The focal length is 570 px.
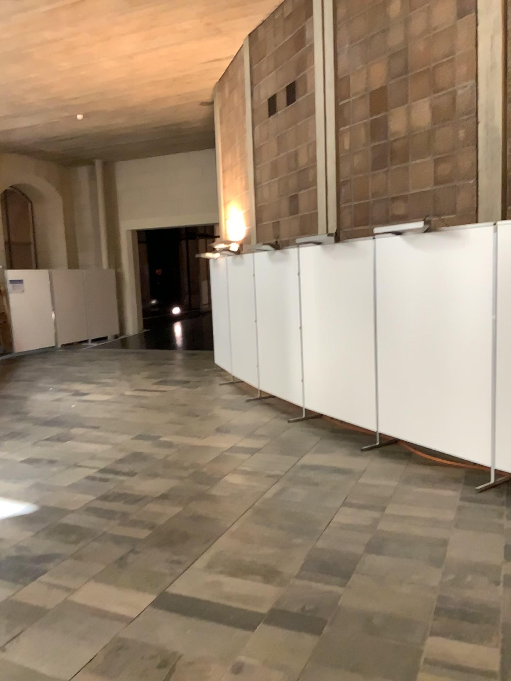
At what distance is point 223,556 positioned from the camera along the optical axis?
3346 mm

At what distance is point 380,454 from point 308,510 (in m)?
1.32

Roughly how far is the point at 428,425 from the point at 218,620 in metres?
2.71

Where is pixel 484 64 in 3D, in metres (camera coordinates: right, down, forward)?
(1.74, -2.03, 4.28)

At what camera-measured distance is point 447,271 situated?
448cm

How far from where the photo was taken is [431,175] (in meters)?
4.89

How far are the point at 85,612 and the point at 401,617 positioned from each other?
1564mm

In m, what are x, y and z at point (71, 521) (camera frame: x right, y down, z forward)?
(-1.25, 1.29, 3.87)

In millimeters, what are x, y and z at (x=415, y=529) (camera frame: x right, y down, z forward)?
(1013, 1238, 3572)

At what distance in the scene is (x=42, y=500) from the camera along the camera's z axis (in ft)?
13.9

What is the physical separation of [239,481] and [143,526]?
3.12ft

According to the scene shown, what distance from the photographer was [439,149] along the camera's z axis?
4.82 meters

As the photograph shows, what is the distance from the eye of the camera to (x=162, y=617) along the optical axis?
2.80 meters

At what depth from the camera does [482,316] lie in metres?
4.20

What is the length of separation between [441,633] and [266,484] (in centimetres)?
198

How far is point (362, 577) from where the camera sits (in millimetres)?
3061

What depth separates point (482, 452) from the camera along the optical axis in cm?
432
